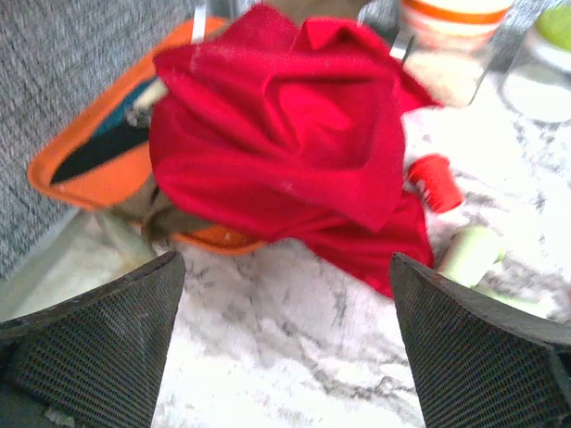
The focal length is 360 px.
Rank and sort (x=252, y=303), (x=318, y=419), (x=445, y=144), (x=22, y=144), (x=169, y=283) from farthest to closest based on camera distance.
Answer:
(x=445, y=144) > (x=22, y=144) > (x=252, y=303) > (x=318, y=419) > (x=169, y=283)

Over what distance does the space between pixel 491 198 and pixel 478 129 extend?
92 millimetres

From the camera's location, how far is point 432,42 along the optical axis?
1.230 feet

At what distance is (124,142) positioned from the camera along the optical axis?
1.100ft

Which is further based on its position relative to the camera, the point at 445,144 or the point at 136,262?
the point at 445,144

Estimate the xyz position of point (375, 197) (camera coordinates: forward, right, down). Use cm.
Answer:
(22.6, 5.6, -1.0)

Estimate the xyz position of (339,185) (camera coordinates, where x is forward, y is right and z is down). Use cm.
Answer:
(20.9, 3.1, -1.6)

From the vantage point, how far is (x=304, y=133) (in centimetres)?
28.1

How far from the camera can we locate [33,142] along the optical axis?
1.003ft

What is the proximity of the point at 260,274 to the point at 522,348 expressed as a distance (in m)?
0.206

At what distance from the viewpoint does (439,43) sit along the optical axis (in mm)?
371

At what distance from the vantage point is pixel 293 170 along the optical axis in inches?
8.26

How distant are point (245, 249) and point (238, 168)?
68 mm

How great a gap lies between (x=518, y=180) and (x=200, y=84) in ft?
0.942

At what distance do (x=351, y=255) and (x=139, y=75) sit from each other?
303 mm

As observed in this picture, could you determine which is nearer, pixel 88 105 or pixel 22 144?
pixel 22 144

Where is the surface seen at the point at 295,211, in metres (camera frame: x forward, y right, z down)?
(0.241, 0.006, -0.001)

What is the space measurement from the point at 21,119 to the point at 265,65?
0.666 ft

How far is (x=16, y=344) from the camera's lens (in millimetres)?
60

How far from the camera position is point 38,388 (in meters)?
0.065

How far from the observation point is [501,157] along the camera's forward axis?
0.337 meters

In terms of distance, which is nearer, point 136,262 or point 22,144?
point 136,262

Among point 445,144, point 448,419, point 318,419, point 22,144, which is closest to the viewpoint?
point 448,419
